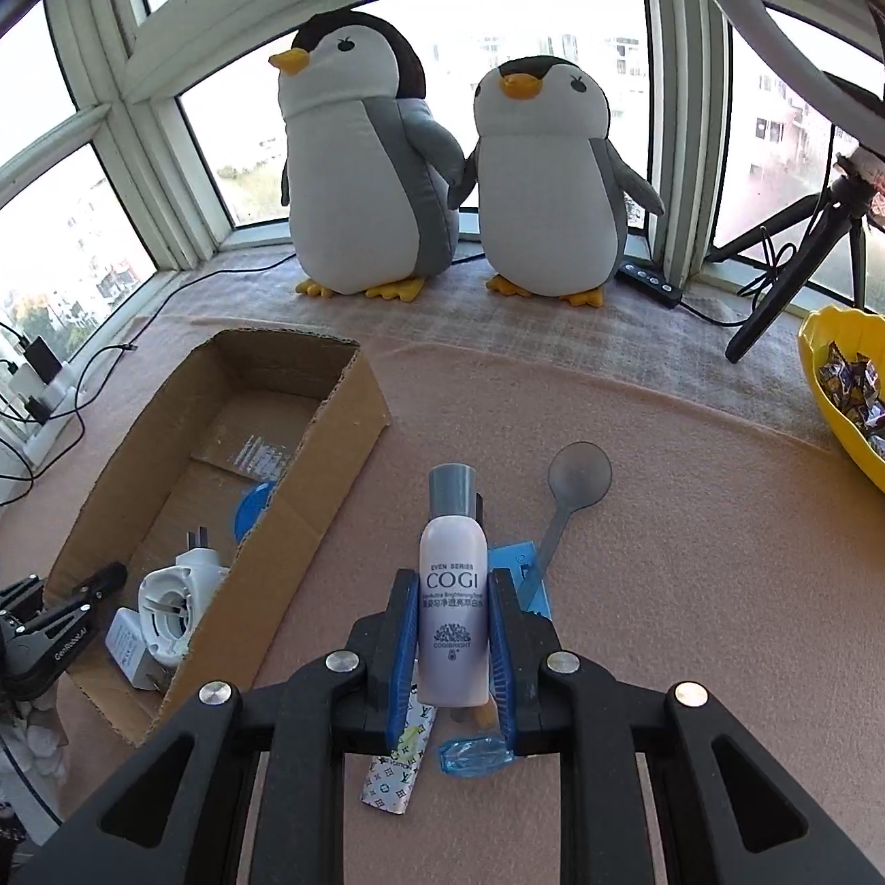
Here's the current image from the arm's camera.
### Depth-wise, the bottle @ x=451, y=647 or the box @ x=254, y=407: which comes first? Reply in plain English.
I'd say the bottle.

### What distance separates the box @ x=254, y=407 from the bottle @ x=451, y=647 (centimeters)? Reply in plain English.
Straight line: 28.1 centimeters.

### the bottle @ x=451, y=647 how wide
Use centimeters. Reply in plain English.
Probably around 1.8 centimeters.

